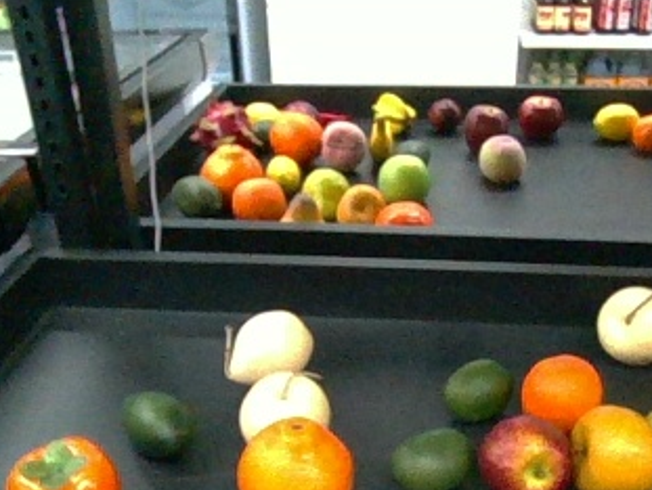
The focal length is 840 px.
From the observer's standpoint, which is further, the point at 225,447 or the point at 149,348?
the point at 149,348

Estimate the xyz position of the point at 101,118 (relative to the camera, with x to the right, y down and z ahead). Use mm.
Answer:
(-266, -148, 1046)

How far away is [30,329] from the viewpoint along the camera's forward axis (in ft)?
3.359

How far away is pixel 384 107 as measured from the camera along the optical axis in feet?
5.646

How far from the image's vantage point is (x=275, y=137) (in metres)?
1.588

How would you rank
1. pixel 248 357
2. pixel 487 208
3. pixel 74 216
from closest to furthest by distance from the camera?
pixel 248 357 → pixel 74 216 → pixel 487 208

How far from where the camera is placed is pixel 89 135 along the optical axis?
105.3cm

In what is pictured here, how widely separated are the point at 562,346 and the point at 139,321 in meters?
0.511

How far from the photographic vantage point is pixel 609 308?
36.05 inches

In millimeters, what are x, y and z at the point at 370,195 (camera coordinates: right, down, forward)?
(68, -72, 1275)

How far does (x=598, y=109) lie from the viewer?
1739 mm

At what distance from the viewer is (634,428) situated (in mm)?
692

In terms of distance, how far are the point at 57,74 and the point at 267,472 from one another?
0.553 m

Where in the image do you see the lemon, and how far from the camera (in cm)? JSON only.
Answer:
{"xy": [617, 453], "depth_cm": 67.6}

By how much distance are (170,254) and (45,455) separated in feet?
1.300

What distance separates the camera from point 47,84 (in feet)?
3.238

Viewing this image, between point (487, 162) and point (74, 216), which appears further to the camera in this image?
point (487, 162)

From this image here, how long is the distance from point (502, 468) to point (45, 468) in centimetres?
38.2
